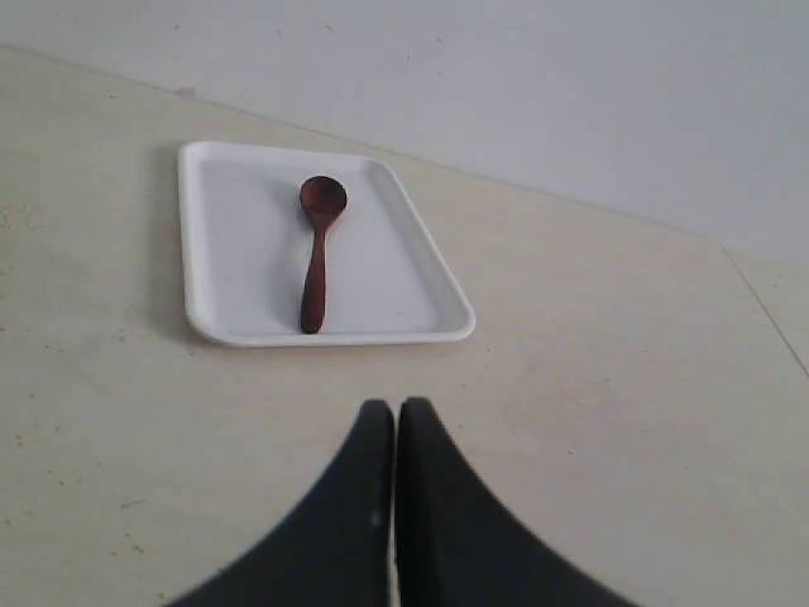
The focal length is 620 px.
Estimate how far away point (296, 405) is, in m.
0.36
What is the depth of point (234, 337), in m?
0.38
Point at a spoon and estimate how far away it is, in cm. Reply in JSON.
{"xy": [324, 199], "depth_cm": 52.5}
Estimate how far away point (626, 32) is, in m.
0.57
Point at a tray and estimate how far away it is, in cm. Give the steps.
Location: (392, 287)
Edges: (182, 244), (434, 244)
Apparent span = 434 - 182 = 252 px
Actual span: about 19.9 cm
Distance = focal length * actual span / apparent span = 620 * 19.9 / 252 = 49.0 cm
